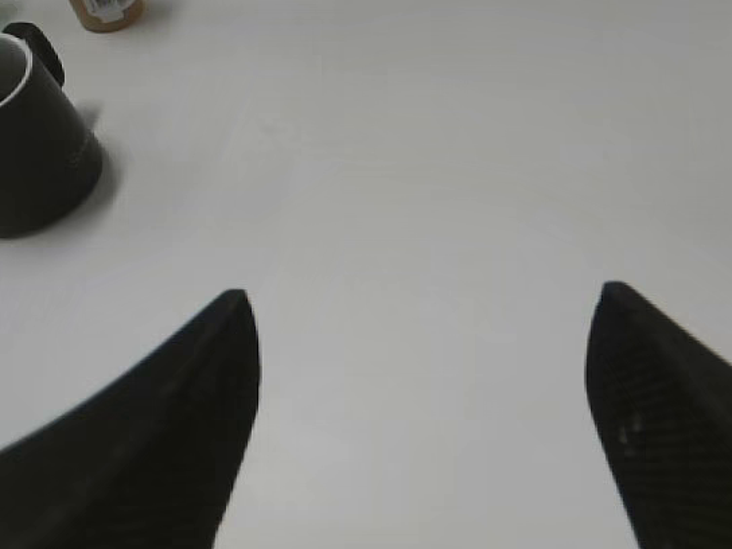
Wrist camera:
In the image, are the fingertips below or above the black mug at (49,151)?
In the image, the fingertips are below the black mug at (49,151).
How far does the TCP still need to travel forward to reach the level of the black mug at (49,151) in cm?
25.8 cm more.
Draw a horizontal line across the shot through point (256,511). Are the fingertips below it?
No.
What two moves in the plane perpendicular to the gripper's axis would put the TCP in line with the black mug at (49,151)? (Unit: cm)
To line the gripper up with the black mug at (49,151) in its own frame, it should move 20.7 cm left and 5.6 cm down.
